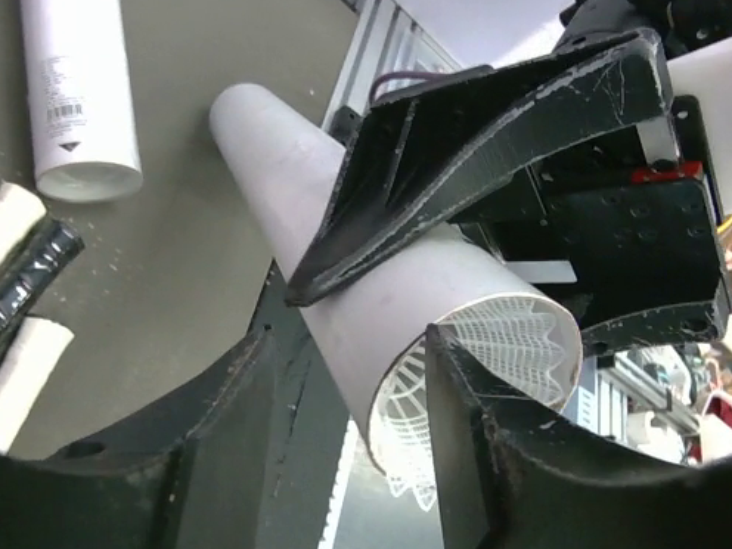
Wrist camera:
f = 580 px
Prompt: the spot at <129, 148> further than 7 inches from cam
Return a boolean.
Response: True

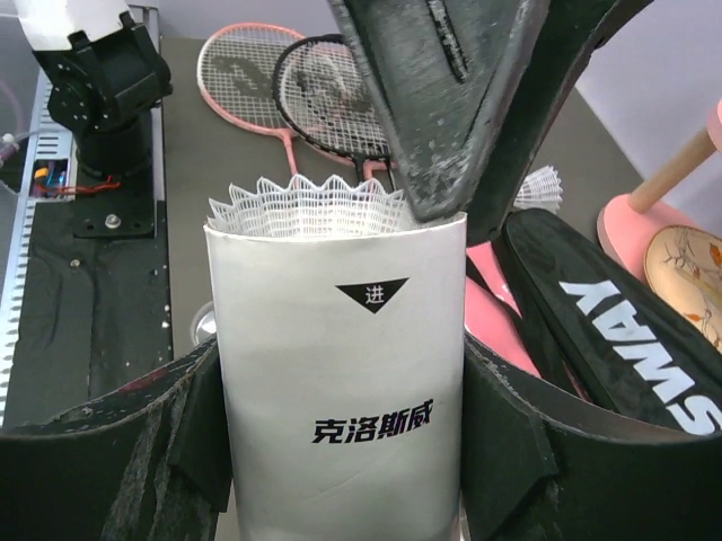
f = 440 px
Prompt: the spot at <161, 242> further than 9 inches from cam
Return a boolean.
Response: True

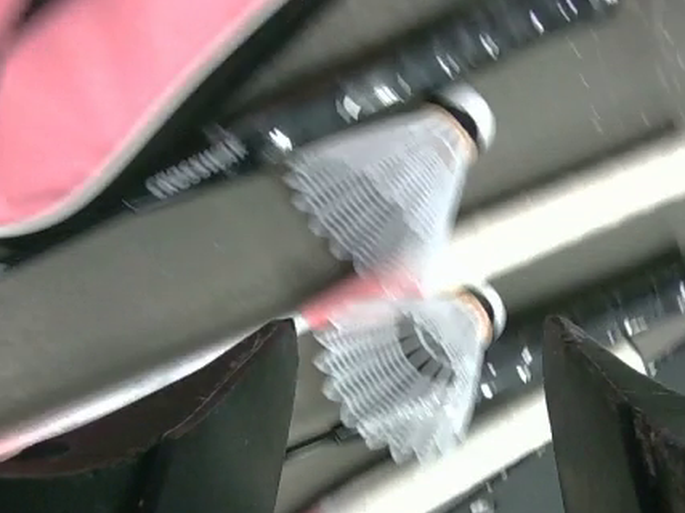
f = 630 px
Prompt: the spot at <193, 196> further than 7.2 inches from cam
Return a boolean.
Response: True

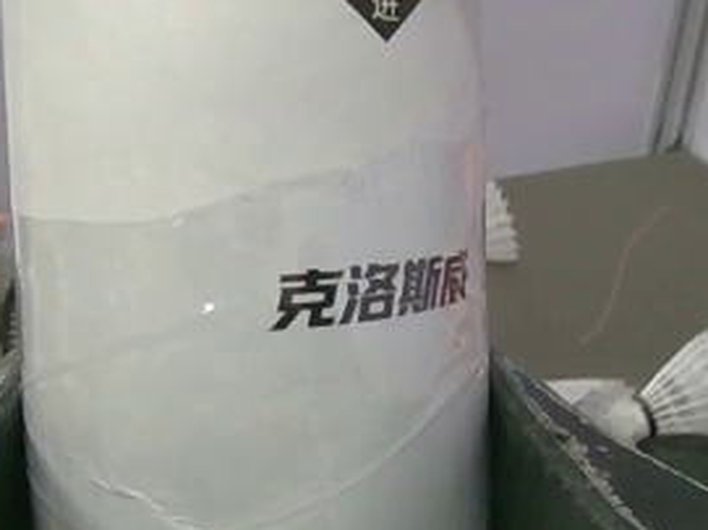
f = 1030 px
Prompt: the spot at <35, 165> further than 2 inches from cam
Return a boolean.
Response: True

